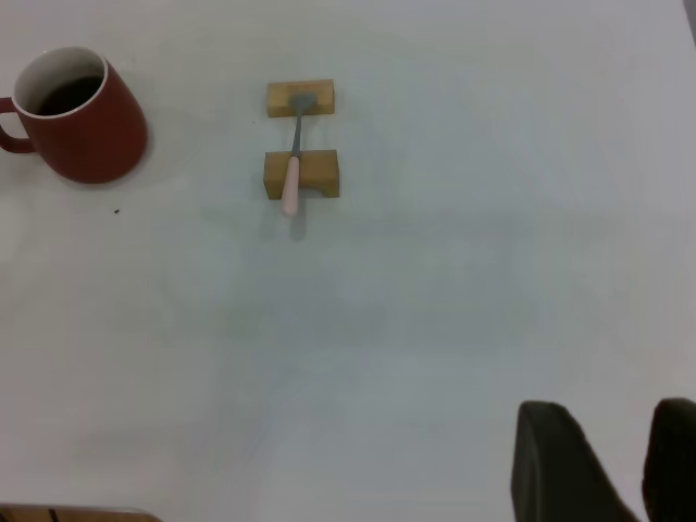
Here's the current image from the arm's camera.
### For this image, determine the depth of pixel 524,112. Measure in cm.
about 62.0 cm

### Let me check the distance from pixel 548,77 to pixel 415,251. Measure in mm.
about 234 mm

